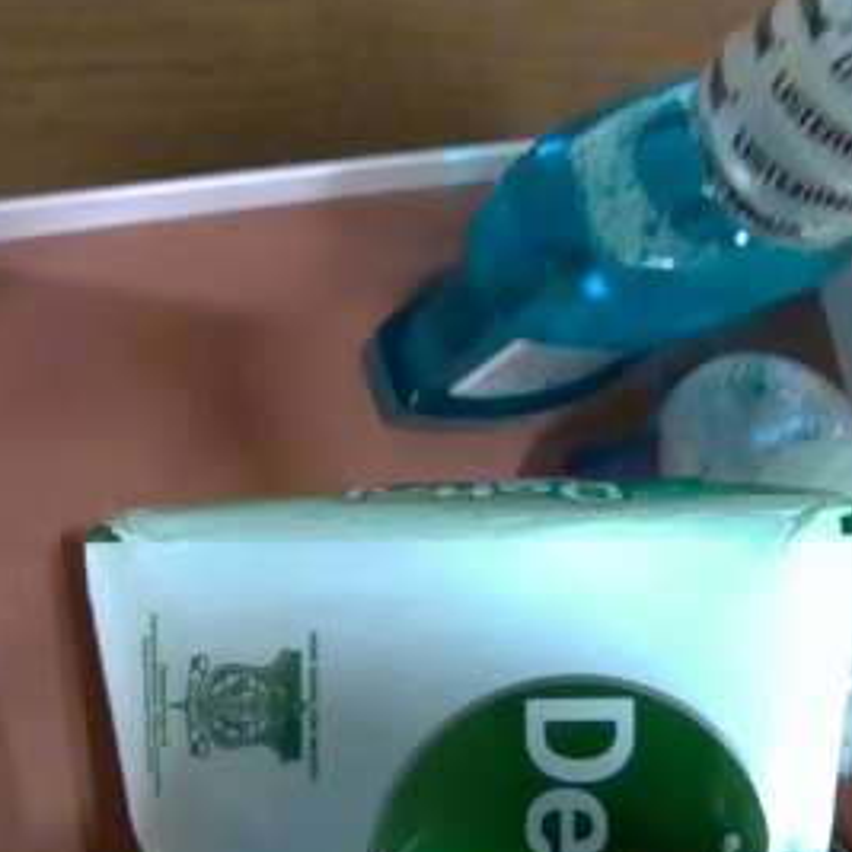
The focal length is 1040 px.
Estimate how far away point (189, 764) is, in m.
0.070
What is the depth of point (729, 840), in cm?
7.0
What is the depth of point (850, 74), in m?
0.117
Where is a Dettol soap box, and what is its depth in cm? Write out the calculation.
Location: (477, 690)
Edge pixels: (124, 783), (833, 776)
Span in the image = sqrt((833 - 124)**2 + (783 - 776)**2) = 709 px
Real span ~ 4.9 cm
Depth = focal length * real span / span in the image = 1040 * 4.9 / 709 = 7.2 cm
